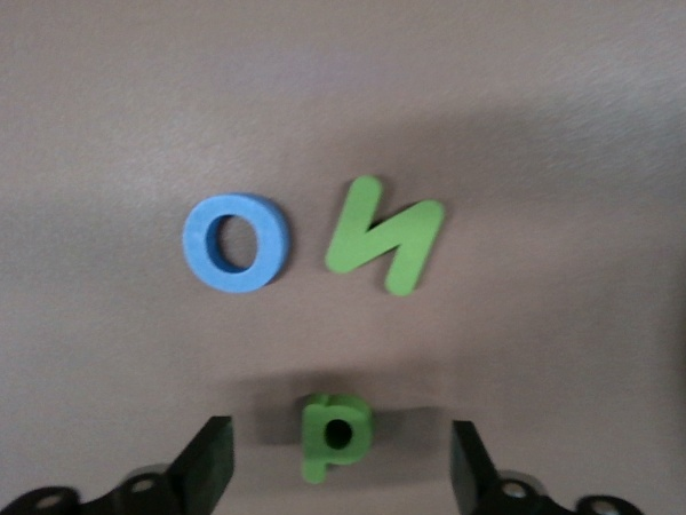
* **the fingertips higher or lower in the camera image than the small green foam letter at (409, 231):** lower
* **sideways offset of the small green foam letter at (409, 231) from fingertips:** 0.9 inches right
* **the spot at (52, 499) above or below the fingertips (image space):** below
